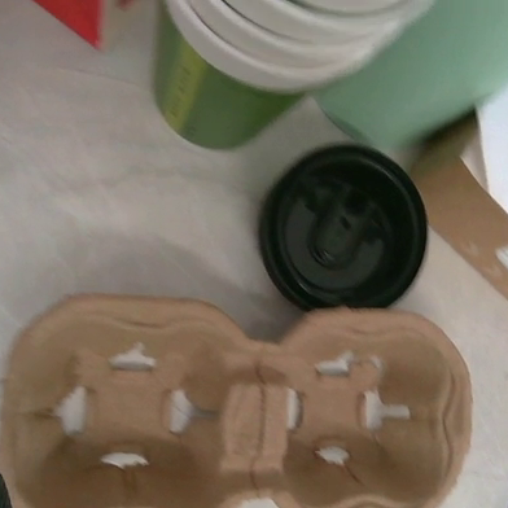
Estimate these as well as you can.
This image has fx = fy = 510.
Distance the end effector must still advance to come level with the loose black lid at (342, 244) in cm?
20
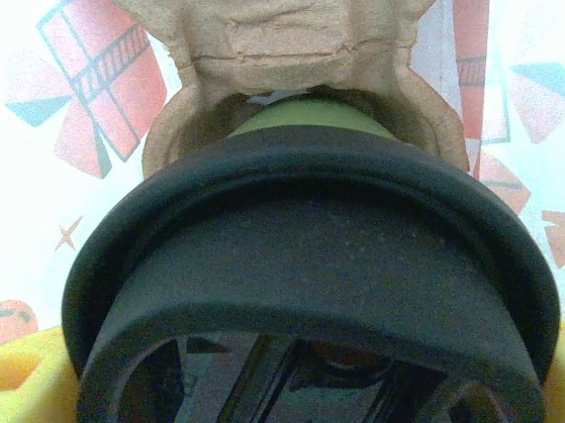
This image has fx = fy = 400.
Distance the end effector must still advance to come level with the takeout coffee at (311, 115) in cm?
4
